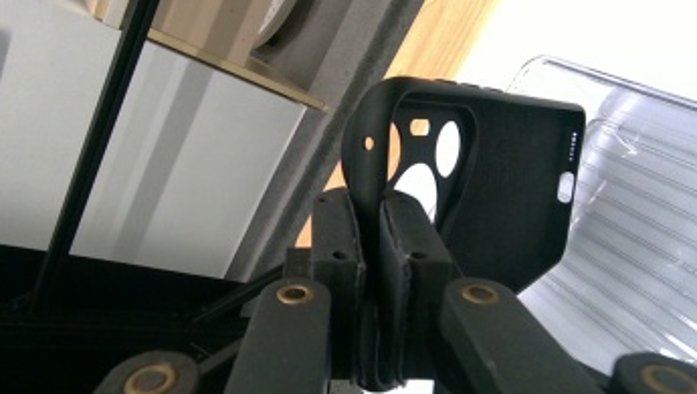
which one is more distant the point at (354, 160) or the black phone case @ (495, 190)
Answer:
black phone case @ (495, 190)
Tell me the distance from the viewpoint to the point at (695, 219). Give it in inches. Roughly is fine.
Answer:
8
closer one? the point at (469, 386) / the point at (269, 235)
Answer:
point at (469, 386)
